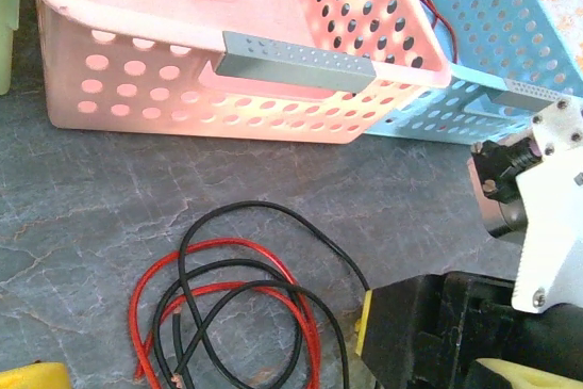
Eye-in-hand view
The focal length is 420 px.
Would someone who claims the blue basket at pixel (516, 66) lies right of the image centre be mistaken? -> No
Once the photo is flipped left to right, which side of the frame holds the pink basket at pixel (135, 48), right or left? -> Right
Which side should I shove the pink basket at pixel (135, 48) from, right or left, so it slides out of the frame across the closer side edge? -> Right
